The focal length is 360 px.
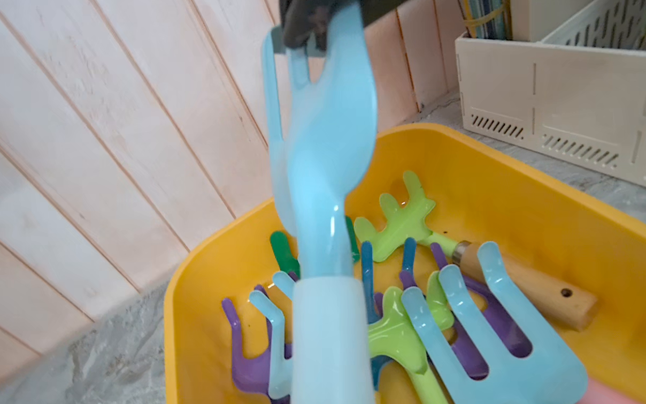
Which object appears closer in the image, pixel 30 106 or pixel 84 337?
pixel 30 106

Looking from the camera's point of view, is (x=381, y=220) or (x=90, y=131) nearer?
(x=381, y=220)

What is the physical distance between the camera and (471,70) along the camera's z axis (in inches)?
13.10

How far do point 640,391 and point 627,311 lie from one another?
3.8 centimetres

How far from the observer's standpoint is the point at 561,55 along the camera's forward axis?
259 mm

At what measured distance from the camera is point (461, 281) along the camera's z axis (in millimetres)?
212

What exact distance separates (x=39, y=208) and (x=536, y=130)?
0.467 m

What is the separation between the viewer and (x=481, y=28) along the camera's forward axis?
1.033 feet

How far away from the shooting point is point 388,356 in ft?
0.710

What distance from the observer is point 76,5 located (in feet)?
1.057

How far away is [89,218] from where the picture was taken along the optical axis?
1.269 feet

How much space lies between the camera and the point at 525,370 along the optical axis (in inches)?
6.55

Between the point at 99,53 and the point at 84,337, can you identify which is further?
the point at 84,337

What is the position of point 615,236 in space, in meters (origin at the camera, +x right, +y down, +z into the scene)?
(0.137, 0.016, 0.164)

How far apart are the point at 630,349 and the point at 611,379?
0.057 feet

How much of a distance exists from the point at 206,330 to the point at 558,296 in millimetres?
234

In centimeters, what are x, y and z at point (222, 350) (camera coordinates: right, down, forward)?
(-7.5, 10.5, 26.0)

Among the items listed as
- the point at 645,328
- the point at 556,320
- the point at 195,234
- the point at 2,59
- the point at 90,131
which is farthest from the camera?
the point at 195,234

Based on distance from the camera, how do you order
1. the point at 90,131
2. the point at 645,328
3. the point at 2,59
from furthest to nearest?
the point at 90,131 > the point at 2,59 > the point at 645,328

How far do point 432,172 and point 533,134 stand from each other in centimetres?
10.1

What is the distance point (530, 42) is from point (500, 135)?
0.080m

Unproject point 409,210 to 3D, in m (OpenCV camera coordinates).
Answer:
(0.071, 0.008, 0.294)

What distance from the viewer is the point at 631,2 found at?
1.007ft
